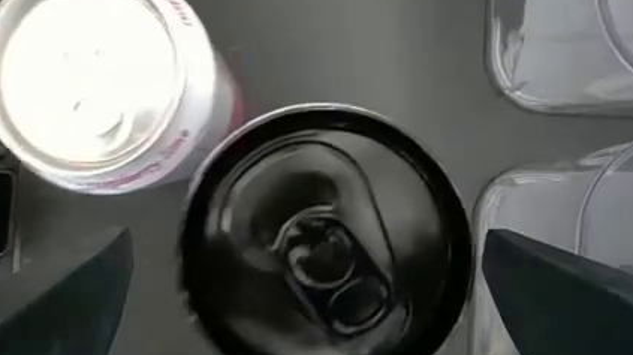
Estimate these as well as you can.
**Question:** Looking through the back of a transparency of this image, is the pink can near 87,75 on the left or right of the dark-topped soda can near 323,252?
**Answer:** right

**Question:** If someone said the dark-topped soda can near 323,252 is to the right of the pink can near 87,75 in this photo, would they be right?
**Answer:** yes

